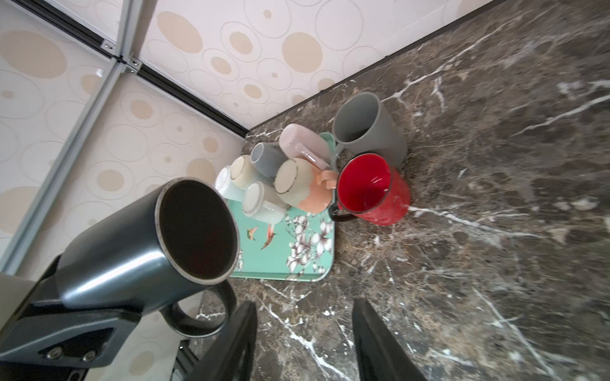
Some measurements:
What move in the plane normal to the approach direction makes the tool tip face the black mug at pixel (162, 250) head-on? Tell me briefly.

Approximately 8.2 cm to the left and 0.1 cm up.

How far left or right of the fingertips is the terracotta mug at pixel (303, 184)? Tell me briefly.

0.2 cm to the right or so.

Teleop check — nudging the hand 20 cm forward, would it still be short of the terracotta mug at pixel (303, 184)? Reply YES or NO.

YES

How far to the left or right of where the gripper is pointing is the tray at pixel (297, 256)? Tell me briefly.

My estimate is 1.2 cm to the left.

What distance separates the black mug at pixel (162, 250) from the camera? Tell me briefly.

Roughly 12.4 cm from the viewpoint.

How far does the hand have to reach forward to get level with the red mug at pixel (373, 195)? Tell me briefly.

It's 26.5 cm.

tcp to the tray at pixel (297, 256) along the approach axis, how far
Tell me briefly.

Looks like 28.3 cm.

Compute the lateral displacement of the red mug at pixel (373, 195) from the center of the fingertips. Tell me briefly.

It comes to 12.4 cm to the right.

